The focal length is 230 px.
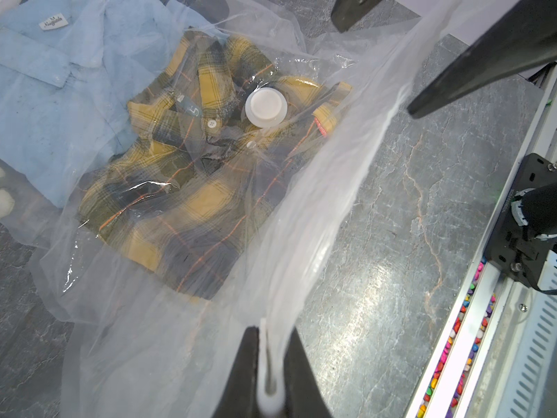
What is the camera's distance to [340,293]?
0.311 m

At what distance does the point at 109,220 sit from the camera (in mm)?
243

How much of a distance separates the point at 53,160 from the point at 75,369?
220 millimetres

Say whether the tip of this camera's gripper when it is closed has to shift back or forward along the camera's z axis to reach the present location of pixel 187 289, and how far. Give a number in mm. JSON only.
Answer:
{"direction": "forward", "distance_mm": 143}

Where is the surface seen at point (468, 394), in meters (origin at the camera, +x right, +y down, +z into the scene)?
(0.227, 0.208, 0.300)

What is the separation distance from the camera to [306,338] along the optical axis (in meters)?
0.292

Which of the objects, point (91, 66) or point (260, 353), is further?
point (91, 66)

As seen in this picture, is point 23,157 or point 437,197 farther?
point 437,197

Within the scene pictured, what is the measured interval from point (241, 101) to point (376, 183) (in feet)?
0.738

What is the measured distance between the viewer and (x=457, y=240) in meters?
0.353

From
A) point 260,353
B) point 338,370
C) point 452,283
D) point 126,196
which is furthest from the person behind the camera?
point 452,283

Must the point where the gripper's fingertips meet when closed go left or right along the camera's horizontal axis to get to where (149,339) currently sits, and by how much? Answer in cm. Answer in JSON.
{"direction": "left", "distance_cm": 13.5}

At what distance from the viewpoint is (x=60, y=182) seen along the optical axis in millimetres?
243

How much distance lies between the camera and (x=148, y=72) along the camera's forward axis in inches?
12.21

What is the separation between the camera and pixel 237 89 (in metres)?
0.301

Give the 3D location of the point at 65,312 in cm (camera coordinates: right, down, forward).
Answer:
(-24.2, 11.0, 25.1)

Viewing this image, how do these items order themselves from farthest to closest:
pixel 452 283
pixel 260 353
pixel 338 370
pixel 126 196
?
pixel 452 283 → pixel 338 370 → pixel 126 196 → pixel 260 353

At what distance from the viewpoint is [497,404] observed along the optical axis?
30.1cm

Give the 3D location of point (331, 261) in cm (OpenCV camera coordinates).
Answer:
(7.1, 6.5, 32.2)

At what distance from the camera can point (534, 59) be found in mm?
94

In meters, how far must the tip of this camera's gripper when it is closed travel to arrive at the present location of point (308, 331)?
0.224

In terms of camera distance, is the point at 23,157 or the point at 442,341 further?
the point at 442,341

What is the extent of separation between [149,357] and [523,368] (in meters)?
0.452

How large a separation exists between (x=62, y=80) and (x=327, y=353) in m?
0.465

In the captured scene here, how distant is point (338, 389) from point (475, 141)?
413 mm

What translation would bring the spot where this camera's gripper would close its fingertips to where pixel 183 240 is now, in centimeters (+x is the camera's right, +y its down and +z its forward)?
(-9.5, -1.8, 14.7)

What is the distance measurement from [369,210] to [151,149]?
0.979 feet
